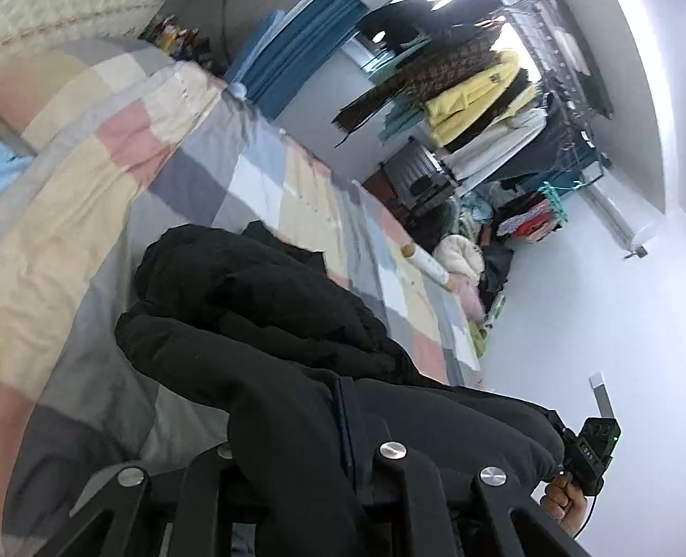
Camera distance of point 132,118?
Around 0.51m.

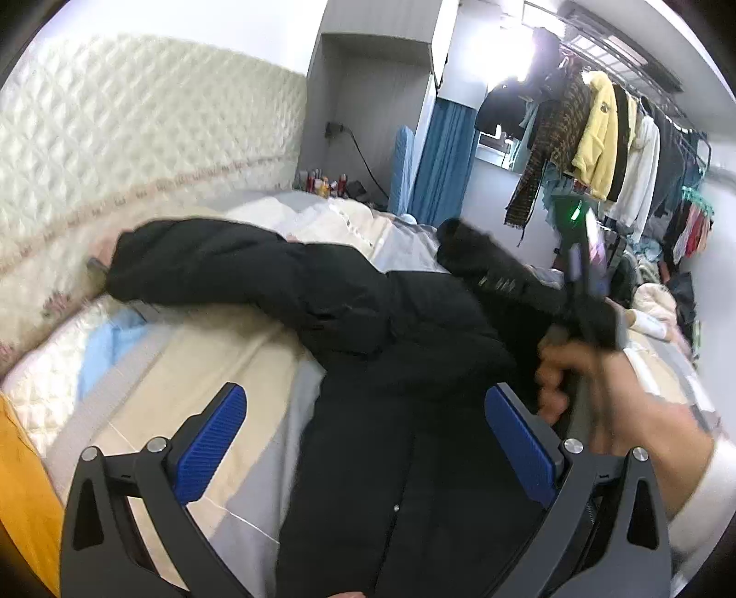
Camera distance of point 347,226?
Around 0.68m.

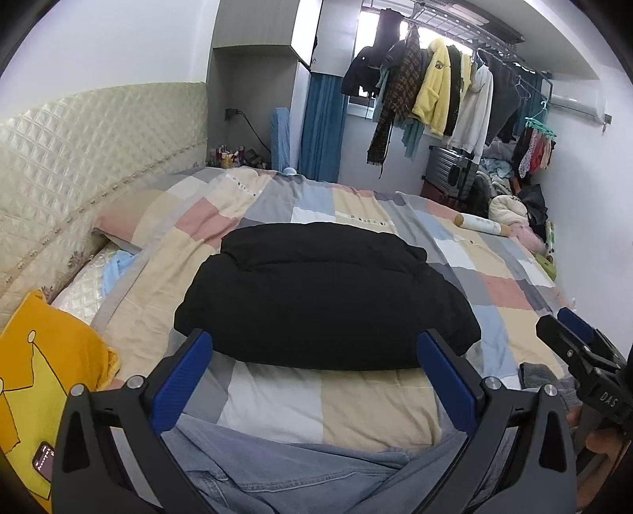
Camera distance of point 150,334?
Around 0.39m.

